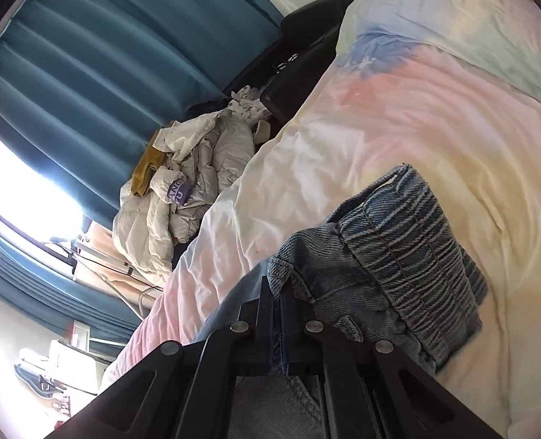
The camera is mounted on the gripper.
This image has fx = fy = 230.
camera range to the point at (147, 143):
109.8 centimetres
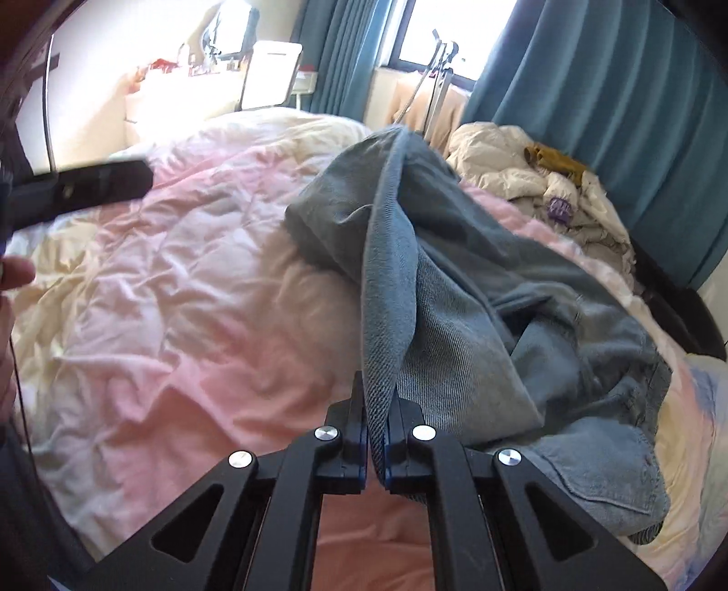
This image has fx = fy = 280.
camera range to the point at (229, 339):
19.8 centimetres
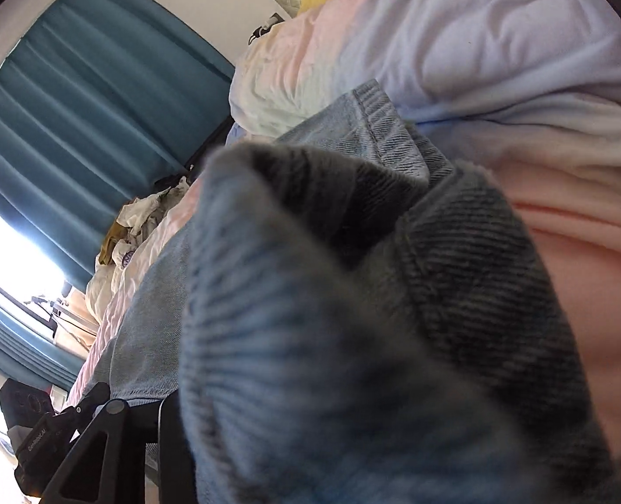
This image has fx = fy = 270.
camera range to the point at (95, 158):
111.3 centimetres
